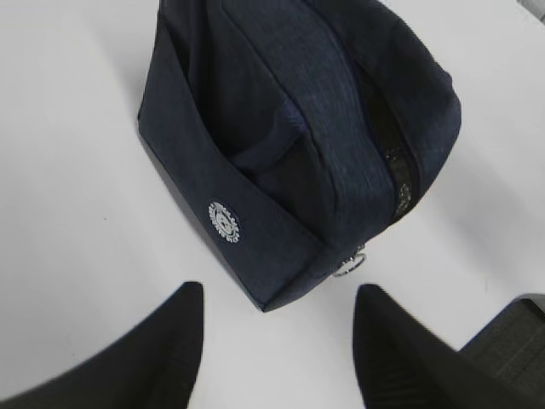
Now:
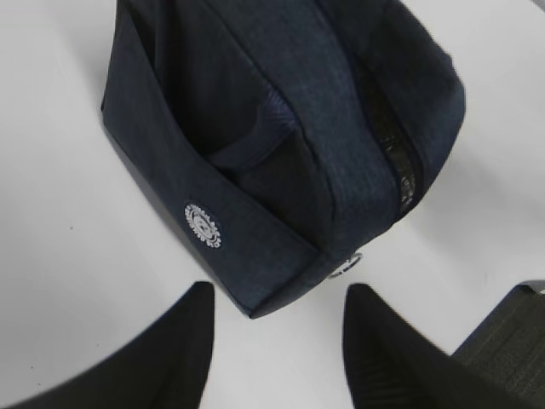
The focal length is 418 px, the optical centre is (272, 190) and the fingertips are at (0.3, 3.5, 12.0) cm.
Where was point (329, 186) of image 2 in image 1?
[332, 182]
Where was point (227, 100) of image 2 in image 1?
[249, 109]
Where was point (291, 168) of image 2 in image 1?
[301, 166]
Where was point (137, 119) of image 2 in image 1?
[170, 126]
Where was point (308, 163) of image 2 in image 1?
[315, 161]
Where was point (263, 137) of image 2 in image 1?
[278, 139]
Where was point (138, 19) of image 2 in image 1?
[175, 36]
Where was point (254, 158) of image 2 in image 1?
[270, 159]
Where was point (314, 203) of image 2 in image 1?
[319, 197]
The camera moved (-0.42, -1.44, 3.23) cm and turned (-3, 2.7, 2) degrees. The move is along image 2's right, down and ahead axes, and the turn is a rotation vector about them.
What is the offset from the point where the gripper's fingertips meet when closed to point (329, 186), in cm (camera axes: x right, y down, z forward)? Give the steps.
Same point in image 1: (332, 182)
Lens distortion: small
Corrected for the turn = (332, 182) rotated by (3, -2.7, -2) degrees = (311, 158)
Parallax in y = 158 - 186 = -28 px
Pixels from centre = 158 - 190 = -32 px
Depth = (focal length × move down - pixels from centre × move ahead) / parallax = (418 × (-1.44) - (-32) × 3.23) / (-28) = (-601.92 - (-103.36)) / (-28) = -498.56 / (-28) = 17.8 cm
Right of the camera = (x - centre x) × depth / focal length = (329 - 272) × 17.8 / 418 = 2.4 cm
Down from the camera = (y - centre y) × depth / focal length = (186 - 190) × 17.8 / 418 = -0.2 cm
Offset = (right, down, depth) - fingertips = (2.4, -0.2, 17.8) - (0.3, 3.5, 12.0) = (2.1, -3.7, 5.8) cm
Is that point where the fingertips would close? no
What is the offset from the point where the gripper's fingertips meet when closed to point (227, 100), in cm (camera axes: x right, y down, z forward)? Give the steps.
Same point in image 1: (249, 109)
Lens distortion: small
Corrected for the turn = (249, 109) rotated by (3, -2.7, -2) degrees = (226, 87)
Parallax in y = 87 - 100 = -13 px
Pixels from centre = 87 - 190 = -103 px
Depth = (focal length × move down - pixels from centre × move ahead) / parallax = (418 × (-1.44) - (-103) × 3.23) / (-13) = (-601.92 - (-332.69)) / (-13) = -269.23 / (-13) = 20.7 cm
Right of the camera = (x - centre x) × depth / focal length = (227 - 272) × 20.7 / 418 = -2.2 cm
Down from the camera = (y - centre y) × depth / focal length = (100 - 190) × 20.7 / 418 = -4.5 cm
Offset = (right, down, depth) - fingertips = (-2.2, -4.5, 20.7) - (0.3, 3.5, 12.0) = (-2.5, -8.0, 8.7) cm
Is that point where the fingertips would close? no
